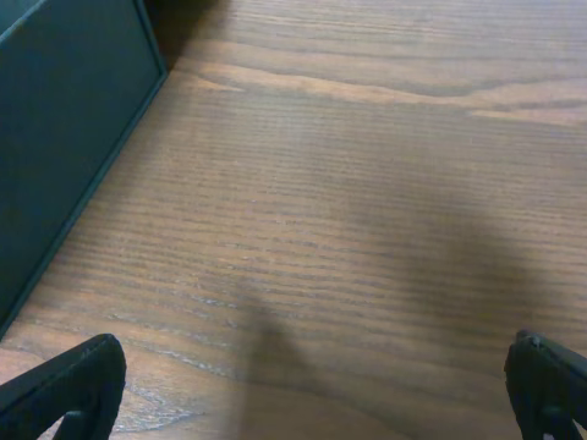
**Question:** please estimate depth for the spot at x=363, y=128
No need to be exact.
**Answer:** 23 centimetres

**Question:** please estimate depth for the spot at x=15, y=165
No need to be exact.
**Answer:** 16 centimetres

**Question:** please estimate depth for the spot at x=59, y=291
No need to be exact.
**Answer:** 18 centimetres

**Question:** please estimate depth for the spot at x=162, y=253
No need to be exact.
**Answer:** 19 centimetres

